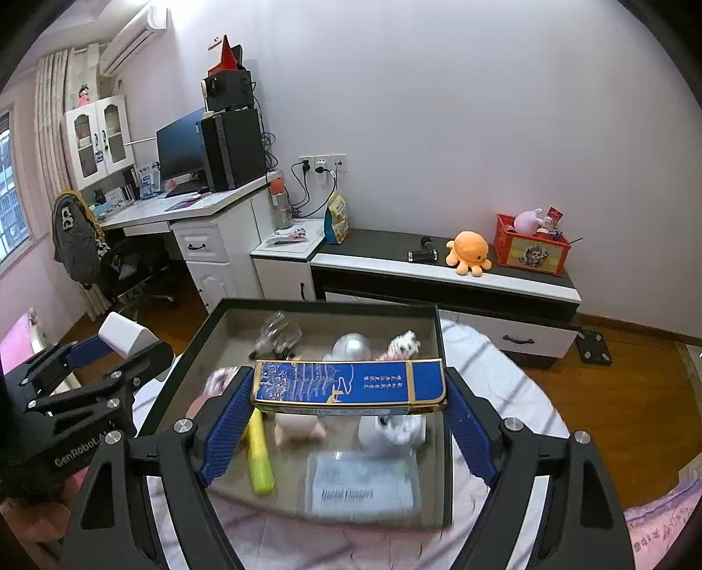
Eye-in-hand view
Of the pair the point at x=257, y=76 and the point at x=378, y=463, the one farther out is the point at x=257, y=76.
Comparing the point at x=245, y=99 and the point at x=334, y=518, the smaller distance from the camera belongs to the point at x=334, y=518.
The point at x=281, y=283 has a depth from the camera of 125.7 cm.
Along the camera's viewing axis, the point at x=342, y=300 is 121.1 cm out.
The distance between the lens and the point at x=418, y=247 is 116.6 cm.
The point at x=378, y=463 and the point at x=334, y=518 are 5.9 cm apart.
